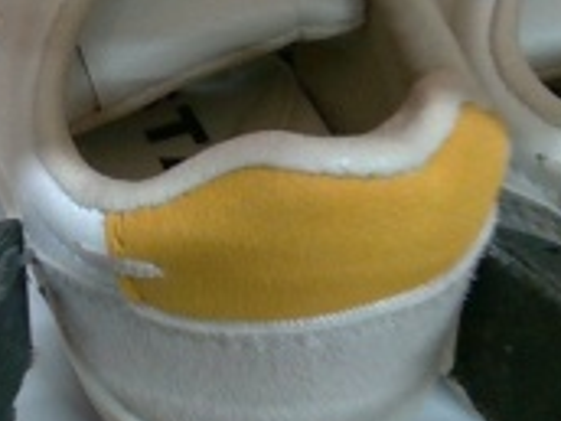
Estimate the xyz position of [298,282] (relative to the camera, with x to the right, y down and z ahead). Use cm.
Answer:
(0.2, 0.9, 8.5)

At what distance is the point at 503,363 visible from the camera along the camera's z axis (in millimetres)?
88

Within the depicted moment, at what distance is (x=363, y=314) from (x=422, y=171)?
0.02 meters

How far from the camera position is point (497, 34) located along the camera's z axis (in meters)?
0.11

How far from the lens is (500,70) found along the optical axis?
0.10 m

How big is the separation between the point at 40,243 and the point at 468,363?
5.7 cm

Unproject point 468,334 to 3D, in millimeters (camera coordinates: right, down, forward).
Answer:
(24, 16, 95)

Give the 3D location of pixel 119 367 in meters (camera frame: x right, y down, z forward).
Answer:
(-0.022, 0.022, 0.096)

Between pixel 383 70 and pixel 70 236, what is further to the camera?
pixel 383 70

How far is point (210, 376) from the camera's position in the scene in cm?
9.6

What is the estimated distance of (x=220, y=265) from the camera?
83 millimetres

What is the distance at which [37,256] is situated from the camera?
80mm

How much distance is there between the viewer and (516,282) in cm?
8.5

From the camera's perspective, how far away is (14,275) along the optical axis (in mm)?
81

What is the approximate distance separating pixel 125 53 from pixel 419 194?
0.164ft

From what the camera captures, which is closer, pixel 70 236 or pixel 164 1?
pixel 70 236

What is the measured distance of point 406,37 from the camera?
103 millimetres

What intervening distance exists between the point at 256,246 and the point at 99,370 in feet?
0.09

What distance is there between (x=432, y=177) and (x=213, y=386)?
0.142ft

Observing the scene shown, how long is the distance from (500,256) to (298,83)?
0.04 metres
